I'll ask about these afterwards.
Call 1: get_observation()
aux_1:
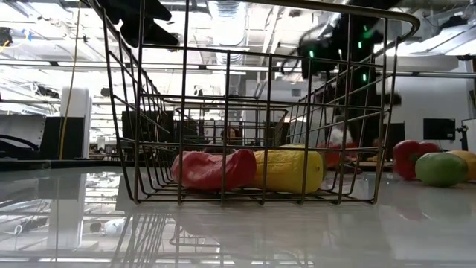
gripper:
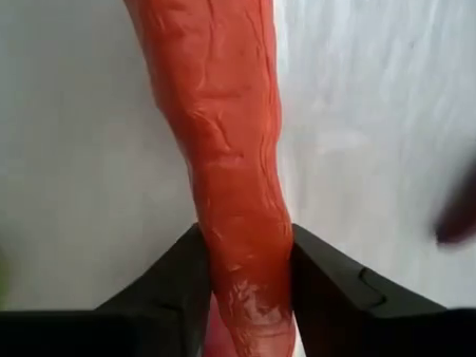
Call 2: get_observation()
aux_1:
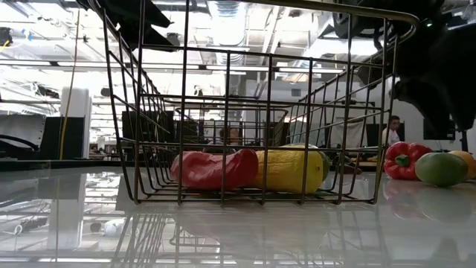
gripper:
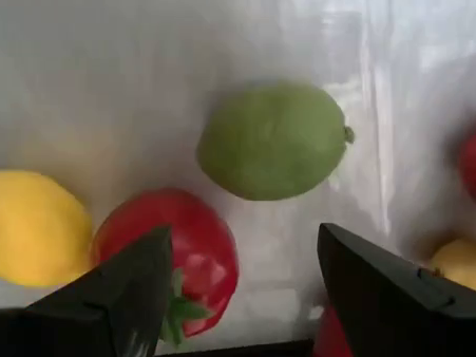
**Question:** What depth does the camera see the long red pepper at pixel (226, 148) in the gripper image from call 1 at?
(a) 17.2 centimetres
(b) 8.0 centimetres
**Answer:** b

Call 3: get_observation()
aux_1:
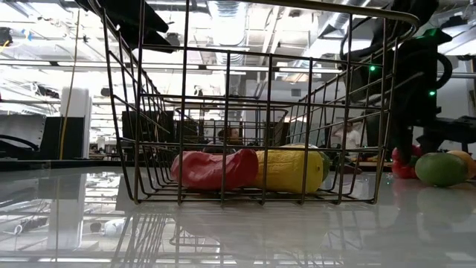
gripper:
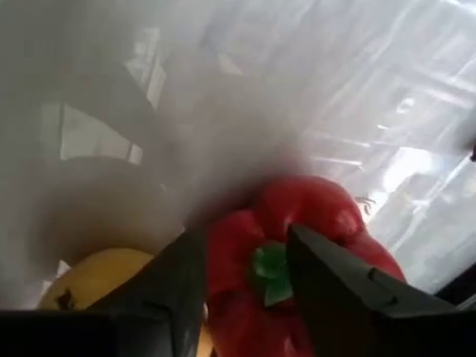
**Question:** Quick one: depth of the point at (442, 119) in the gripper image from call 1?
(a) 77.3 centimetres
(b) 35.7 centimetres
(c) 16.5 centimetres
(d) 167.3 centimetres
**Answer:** c

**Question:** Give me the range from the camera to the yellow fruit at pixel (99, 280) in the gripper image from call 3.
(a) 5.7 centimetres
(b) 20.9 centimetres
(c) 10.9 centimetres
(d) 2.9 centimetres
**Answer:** c

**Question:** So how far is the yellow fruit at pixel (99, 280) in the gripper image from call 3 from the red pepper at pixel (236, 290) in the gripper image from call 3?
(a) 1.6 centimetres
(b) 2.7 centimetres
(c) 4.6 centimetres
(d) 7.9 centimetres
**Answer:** c

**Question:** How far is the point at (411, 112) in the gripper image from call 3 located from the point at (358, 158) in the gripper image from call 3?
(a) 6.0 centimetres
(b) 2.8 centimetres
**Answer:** b

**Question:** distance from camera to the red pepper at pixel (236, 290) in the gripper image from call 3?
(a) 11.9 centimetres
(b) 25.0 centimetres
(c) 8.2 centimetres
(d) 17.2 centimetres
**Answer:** a

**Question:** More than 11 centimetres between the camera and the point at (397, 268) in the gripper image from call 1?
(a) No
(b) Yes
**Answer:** b

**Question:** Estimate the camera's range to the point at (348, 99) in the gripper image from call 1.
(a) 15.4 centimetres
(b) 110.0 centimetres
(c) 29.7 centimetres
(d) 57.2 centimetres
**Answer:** a

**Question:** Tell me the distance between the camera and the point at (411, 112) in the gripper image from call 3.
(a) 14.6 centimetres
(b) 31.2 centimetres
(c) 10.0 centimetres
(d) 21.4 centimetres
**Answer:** a

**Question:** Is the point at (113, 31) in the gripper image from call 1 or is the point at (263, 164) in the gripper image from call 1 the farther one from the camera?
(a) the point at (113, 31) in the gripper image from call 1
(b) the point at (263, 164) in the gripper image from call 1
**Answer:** a

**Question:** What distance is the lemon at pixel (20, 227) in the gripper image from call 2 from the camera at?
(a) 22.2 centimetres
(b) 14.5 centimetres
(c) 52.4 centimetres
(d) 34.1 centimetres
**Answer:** b

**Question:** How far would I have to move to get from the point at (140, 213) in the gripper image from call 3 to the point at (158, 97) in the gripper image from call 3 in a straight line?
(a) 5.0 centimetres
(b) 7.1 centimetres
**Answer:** a

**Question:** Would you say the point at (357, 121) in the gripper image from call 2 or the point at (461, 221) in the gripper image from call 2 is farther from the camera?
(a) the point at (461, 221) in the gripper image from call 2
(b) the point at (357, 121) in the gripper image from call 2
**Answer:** a

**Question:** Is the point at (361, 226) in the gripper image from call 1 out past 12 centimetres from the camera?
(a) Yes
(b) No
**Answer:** a

